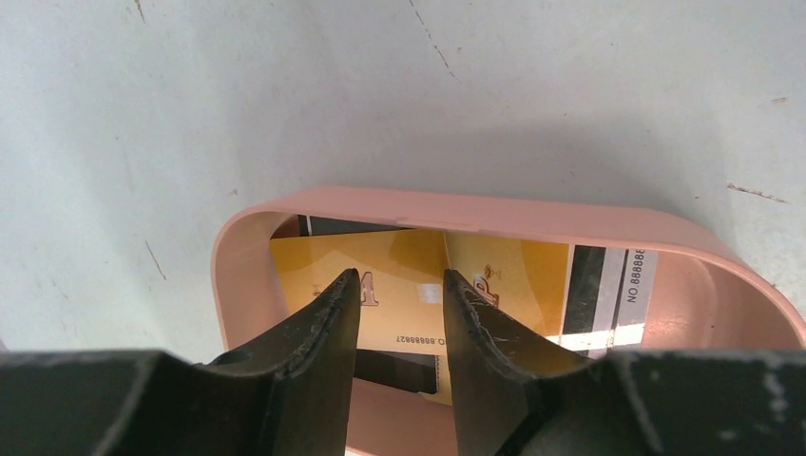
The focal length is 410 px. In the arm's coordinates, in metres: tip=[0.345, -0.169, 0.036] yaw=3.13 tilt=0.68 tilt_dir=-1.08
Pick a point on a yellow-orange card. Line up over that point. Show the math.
Yellow-orange card: at (409, 257)
Spot straight below the gripper: (405, 273)
Error right in the image ≈ 0.002 m
Error up in the image ≈ 0.006 m
Image right, in the arm's axes = (cos(yaw), sin(yaw)) = (cos(3.13), sin(3.13)) = (-1.000, 0.012)
Image up, in the arm's axes = (-sin(yaw), cos(yaw)) = (-0.012, -1.000)
Move = error right × image right + error up × image up = 0.002 × (-1.000, 0.012) + 0.006 × (-0.012, -1.000) = (-0.002, -0.006) m
Goal = tip + move = (0.345, -0.169) + (-0.002, -0.006) = (0.343, -0.175) m
Length of the move = √((-0.002)² + (-0.006)²) = 0.006 m
Already lined up (within 0.02 m)? 0.006 < 0.02, so yes
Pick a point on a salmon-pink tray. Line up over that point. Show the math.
Salmon-pink tray: at (495, 214)
Spot straight below the gripper: (405, 273)
Error right in the image ≈ 0.034 m
Error up in the image ≈ 0.027 m
Image right, in the arm's axes = (cos(yaw), sin(yaw)) = (cos(3.13), sin(3.13)) = (-1.000, 0.012)
Image up, in the arm's axes = (-sin(yaw), cos(yaw)) = (-0.012, -1.000)
Move = error right × image right + error up × image up = 0.034 × (-1.000, 0.012) + 0.027 × (-0.012, -1.000) = (-0.034, -0.027) m
Goal = tip + move = (0.345, -0.169) + (-0.034, -0.027) = (0.311, -0.196) m
Length of the move = √((-0.034)² + (-0.027)²) = 0.043 m
Already lined up (within 0.02 m)? 0.043 ≥ 0.02, so no
